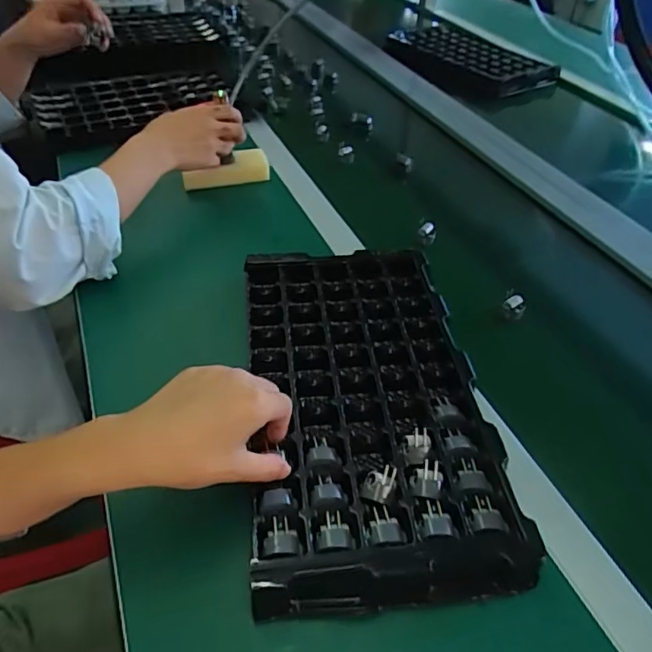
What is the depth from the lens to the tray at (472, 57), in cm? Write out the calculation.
Edge pixels: (394, 30), (543, 88)
Physical size parallel to the image plane ≈ 34.5 cm
Size in the image = √((543 − 394)² + (88 − 30)²) = 160 px
Focal length ≈ 540 px
Distance from the camera = focal length × physical size ÷ size in the image = 540 × 34.5 ÷ 160 = 116.4 cm
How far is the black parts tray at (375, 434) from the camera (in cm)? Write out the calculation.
Edge pixels: (394, 252), (394, 608)
Physical size parallel to the image plane ≈ 32.2 cm
Size in the image = 608 − 252 = 356 px
Distance from the camera = focal length × physical size ÷ size in the image = 540 × 32.2 ÷ 356 = 48.8 cm
